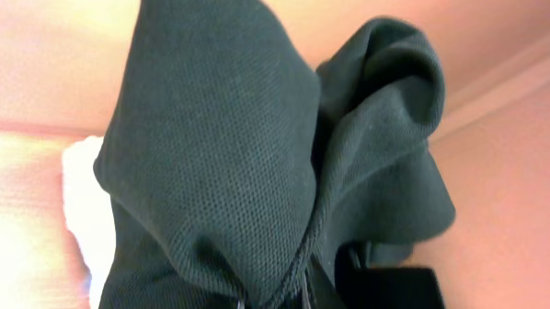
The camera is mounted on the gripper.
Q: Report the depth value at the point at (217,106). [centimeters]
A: 9.0 centimeters
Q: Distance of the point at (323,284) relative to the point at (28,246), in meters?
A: 0.420 meters
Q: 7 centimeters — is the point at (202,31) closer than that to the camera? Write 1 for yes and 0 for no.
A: 0
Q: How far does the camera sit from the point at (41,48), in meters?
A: 0.284 meters
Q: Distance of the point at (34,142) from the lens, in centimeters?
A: 40.1 centimeters
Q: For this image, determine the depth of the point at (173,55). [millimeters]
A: 94 millimeters
